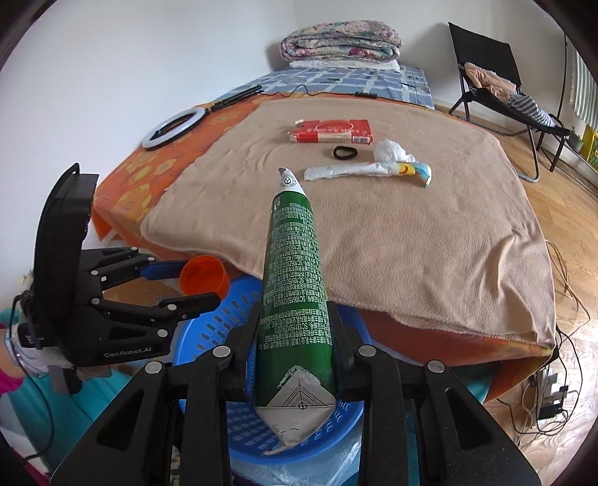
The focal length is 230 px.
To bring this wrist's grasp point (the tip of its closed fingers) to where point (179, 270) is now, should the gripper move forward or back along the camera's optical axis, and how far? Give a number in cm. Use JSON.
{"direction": "forward", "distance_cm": 7.4}

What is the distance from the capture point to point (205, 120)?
0.634 m

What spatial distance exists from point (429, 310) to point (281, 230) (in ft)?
0.556

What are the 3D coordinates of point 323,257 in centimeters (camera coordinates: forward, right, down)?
(24.6, 3.1, 0.9)

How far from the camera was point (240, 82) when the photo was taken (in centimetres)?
103.7

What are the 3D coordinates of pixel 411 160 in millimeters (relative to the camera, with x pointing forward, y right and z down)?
(300, 178, -134)

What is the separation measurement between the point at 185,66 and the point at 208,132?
0.565 m

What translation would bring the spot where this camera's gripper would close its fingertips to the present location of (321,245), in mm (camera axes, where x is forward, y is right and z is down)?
(126, 29, -40)

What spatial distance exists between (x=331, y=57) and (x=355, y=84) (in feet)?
1.789

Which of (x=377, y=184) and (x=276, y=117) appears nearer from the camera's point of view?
(x=377, y=184)

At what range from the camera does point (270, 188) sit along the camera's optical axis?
32.3cm

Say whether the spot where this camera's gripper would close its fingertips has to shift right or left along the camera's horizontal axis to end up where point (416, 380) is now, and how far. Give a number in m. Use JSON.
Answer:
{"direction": "right", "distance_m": 0.042}

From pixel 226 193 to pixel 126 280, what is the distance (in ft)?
0.690

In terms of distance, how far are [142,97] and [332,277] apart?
948 millimetres

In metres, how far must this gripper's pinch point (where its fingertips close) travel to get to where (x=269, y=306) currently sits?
0.035

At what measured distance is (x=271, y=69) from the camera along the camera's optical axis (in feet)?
3.970

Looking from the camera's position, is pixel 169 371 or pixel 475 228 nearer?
pixel 169 371

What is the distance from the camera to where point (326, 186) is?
30.7 centimetres

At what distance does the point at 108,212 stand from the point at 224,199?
376mm

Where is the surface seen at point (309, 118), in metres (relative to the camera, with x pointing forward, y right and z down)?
(0.462, 0.034, -0.295)

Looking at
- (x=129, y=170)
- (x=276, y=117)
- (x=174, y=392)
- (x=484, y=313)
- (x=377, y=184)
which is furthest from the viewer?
(x=129, y=170)

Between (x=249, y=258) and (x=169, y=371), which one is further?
(x=249, y=258)

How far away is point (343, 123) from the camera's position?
386 millimetres

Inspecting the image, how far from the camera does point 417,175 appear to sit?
0.273 meters

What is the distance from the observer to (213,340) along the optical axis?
32.5 cm

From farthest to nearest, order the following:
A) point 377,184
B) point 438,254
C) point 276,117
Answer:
point 276,117
point 377,184
point 438,254

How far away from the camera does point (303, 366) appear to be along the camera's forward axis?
77mm
